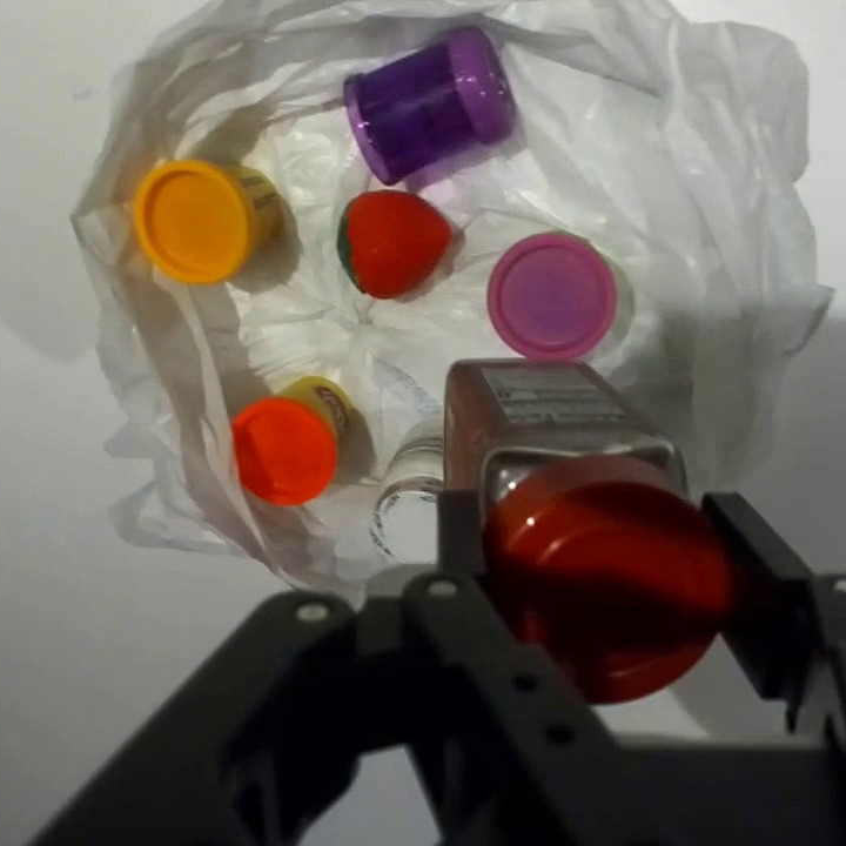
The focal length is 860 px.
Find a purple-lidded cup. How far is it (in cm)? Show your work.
Position in the image: (430, 107)
Opposite edges: (353, 135), (504, 75)
Size in pixels = √((504 − 353)² + (135 − 75)²) = 162 px
Real size ≈ 6.3 cm
Distance from the camera = focal length × real size / size in pixels = 860 × 6.3 / 162 = 33.4 cm
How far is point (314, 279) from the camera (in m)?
0.406
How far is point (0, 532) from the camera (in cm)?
51.6
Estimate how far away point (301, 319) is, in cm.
41.3
